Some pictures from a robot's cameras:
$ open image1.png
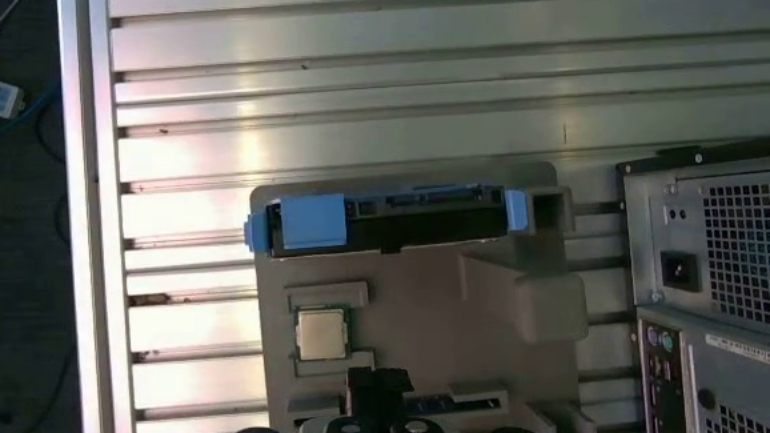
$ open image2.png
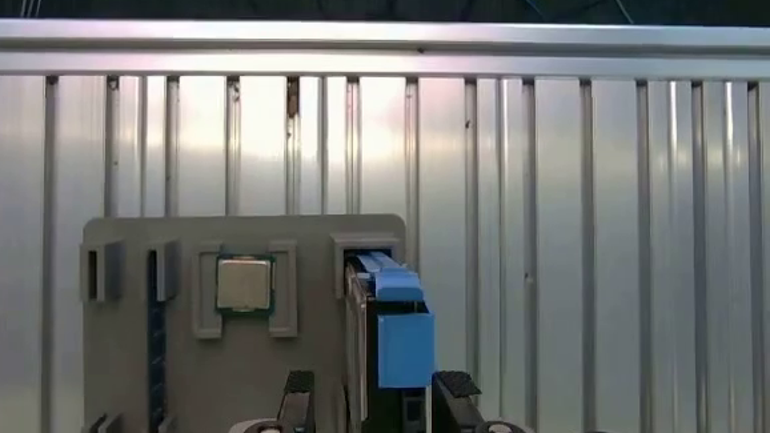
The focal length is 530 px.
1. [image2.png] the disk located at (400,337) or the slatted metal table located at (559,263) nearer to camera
the disk
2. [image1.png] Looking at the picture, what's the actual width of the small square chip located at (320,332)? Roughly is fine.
around 3 centimeters
